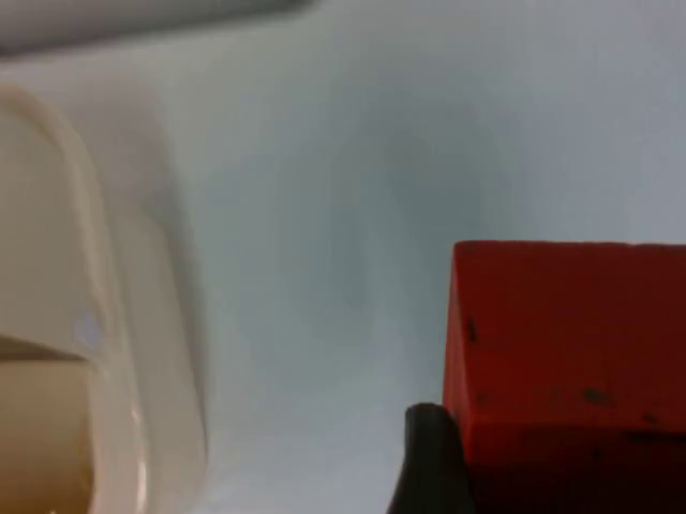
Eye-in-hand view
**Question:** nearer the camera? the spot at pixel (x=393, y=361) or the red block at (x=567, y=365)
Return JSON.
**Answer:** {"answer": "red block at (x=567, y=365)"}

